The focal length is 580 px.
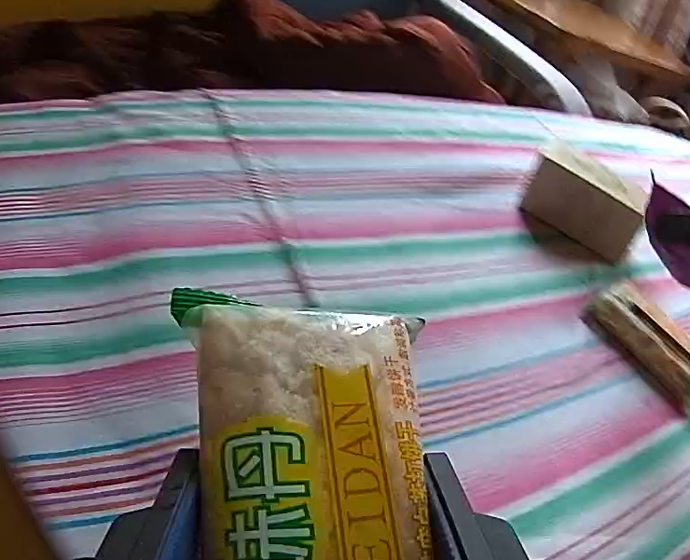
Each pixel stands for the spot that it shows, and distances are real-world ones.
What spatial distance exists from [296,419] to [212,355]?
22mm

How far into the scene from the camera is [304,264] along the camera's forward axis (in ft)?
1.060

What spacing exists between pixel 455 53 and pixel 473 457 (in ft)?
1.516

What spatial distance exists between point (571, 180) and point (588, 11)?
1123 millimetres

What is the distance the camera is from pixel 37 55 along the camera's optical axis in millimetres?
544

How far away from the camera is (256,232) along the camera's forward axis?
0.332 m

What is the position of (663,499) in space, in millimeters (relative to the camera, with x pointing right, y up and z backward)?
(177, -117, -263)

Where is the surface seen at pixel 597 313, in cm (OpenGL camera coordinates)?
(16.9, -2.0, -35.8)

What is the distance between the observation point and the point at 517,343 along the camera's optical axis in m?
0.325

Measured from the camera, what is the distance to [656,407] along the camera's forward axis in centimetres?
31.7

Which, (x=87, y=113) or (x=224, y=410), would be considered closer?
(x=224, y=410)

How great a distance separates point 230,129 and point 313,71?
0.254 meters

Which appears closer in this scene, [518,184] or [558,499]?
[558,499]

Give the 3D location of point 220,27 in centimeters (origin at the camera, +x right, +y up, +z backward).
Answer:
(-16.8, 35.4, -73.2)

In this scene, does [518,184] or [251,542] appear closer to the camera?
[251,542]

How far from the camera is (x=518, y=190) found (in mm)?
460

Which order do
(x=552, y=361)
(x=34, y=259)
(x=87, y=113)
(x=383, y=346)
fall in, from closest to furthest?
(x=383, y=346), (x=34, y=259), (x=552, y=361), (x=87, y=113)

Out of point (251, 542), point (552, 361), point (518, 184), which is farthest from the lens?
point (518, 184)

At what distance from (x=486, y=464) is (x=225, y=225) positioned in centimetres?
19.5

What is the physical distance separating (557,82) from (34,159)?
709 millimetres

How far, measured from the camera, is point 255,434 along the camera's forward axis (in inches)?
4.18

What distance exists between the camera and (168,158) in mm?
365

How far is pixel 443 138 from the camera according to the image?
48.9cm
